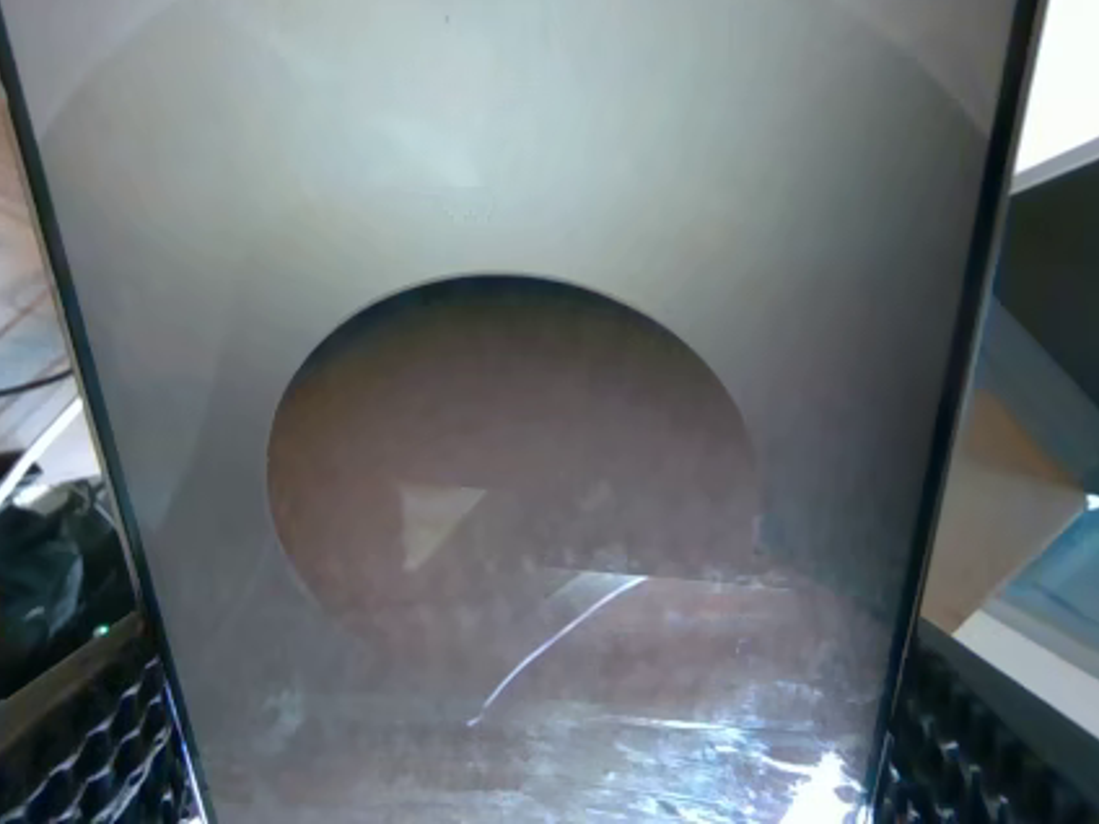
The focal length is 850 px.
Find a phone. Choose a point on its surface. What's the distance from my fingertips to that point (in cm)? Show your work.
Where the fingertips would meet: at (542, 656), depth ≈ 9.5 cm
Phone: at (519, 172), depth ≈ 7.5 cm
Forward = object depth − fingertip depth = 7.5 − 9.5 = -2.0 cm
Right of the fingertips ≈ -0.2 cm
Down from the fingertips ≈ -5.0 cm
Distance = √(forward² + right² + down²) = √((-2.0)² + (-0.2)² + (-5.0)²) = 5.4 cm
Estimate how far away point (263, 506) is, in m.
0.089
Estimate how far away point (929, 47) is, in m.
0.069
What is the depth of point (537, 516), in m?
0.089
